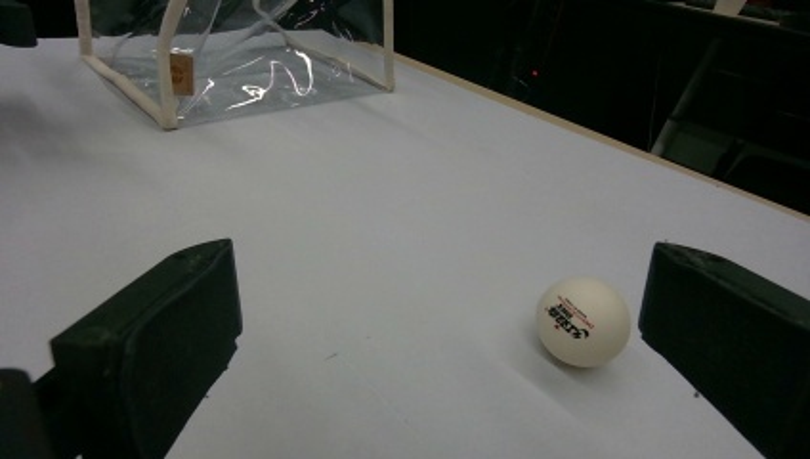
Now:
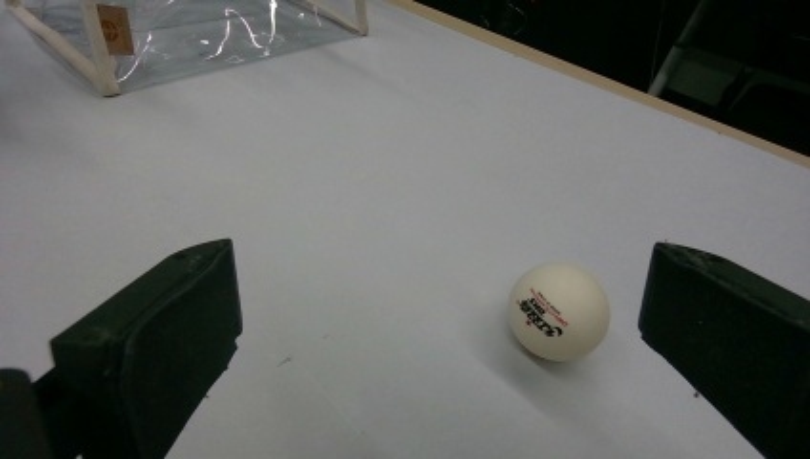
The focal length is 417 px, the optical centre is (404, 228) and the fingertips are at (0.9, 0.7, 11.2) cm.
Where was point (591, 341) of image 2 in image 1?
[615, 345]
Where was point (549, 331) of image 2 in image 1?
[576, 333]
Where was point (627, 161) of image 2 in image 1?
[634, 205]
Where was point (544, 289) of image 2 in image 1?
[571, 296]
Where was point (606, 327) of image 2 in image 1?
[628, 332]
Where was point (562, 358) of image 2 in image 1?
[588, 363]
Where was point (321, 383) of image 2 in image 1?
[365, 377]
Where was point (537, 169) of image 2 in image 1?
[552, 207]
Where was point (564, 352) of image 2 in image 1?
[590, 357]
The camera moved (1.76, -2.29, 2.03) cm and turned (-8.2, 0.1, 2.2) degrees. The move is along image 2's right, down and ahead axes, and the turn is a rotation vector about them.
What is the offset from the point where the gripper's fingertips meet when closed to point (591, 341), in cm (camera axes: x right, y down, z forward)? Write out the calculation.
Same point in image 1: (615, 345)
Lens distortion: small
Corrected for the turn = (615, 345) rotated by (8.2, -0.1, -2.2) degrees = (611, 275)
Disparity in y = 275 - 341 = -66 px
Pixels from centre = 275 - 228 = 47 px
Depth = (focal length × move down - pixels from centre × move ahead) / disparity = (417 × (-2.29) - 47 × 2.03) / (-66) = (-954.93 - 95.41) / (-66) = -1050.34 / (-66) = 15.9 cm
Right of the camera = (x - centre x) × depth / focal length = (591 - 404) × 15.9 / 417 = 7.1 cm
Down from the camera = (y - centre y) × depth / focal length = (341 - 228) × 15.9 / 417 = 4.3 cm
Offset = (right, down, depth) - fingertips = (7.1, 4.3, 15.9) - (0.9, 0.7, 11.2) = (6.2, 3.6, 4.7) cm
Between the fingers? no
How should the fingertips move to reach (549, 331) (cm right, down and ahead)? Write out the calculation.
Same point in image 1: (576, 333)
Lens distortion: small
Corrected for the turn = (576, 333) rotated by (8.2, -0.1, -2.2) degrees = (574, 265)
Disparity in y = 265 - 331 = -66 px
Pixels from centre = 265 - 228 = 37 px
Depth = (focal length × move down - pixels from centre × move ahead) / disparity = (417 × (-2.29) - 37 × 2.03) / (-66) = (-954.93 - 75.11) / (-66) = -1030.04 / (-66) = 15.6 cm
Right of the camera = (x - centre x) × depth / focal length = (549 - 404) × 15.6 / 417 = 5.4 cm
Down from the camera = (y - centre y) × depth / focal length = (331 - 228) × 15.6 / 417 = 3.9 cm
Offset = (right, down, depth) - fingertips = (5.4, 3.9, 15.6) - (0.9, 0.7, 11.2) = (4.5, 3.2, 4.4) cm
Between the fingers? no
